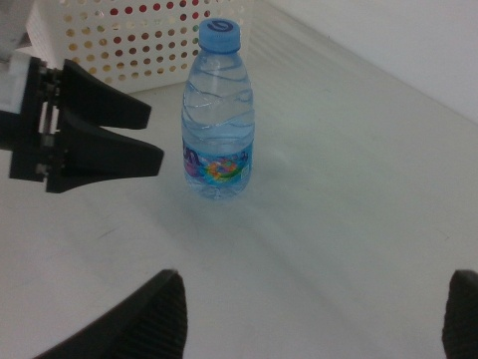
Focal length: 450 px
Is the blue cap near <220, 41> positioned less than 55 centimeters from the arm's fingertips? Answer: Yes.
